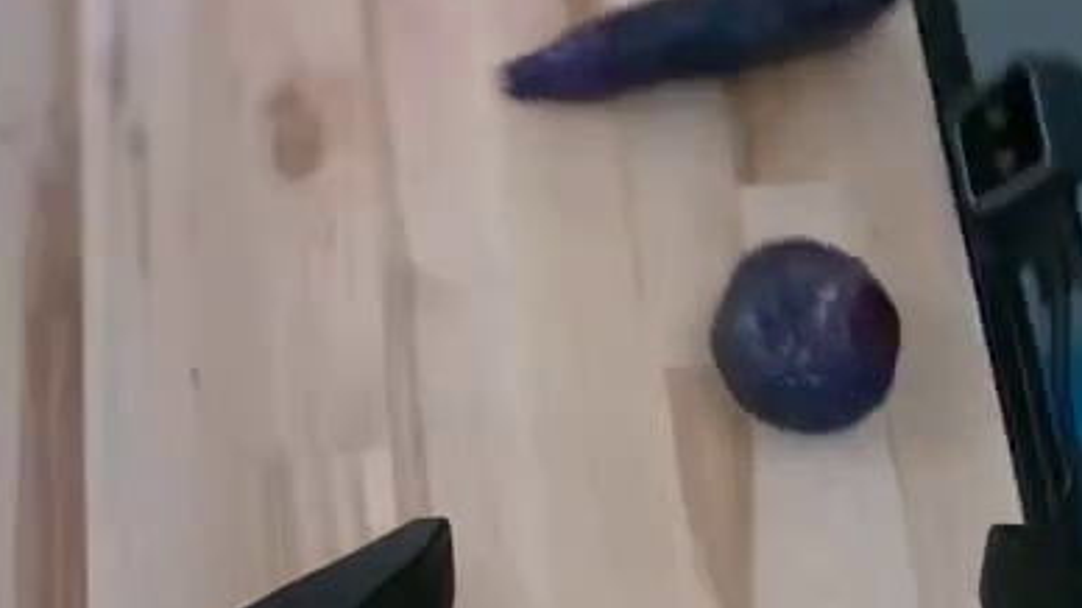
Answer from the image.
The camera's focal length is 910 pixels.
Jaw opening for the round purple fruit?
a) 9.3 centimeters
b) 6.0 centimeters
b
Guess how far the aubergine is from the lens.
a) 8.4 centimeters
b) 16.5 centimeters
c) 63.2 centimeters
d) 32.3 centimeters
d
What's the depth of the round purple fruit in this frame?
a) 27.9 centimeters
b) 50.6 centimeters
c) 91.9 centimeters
a
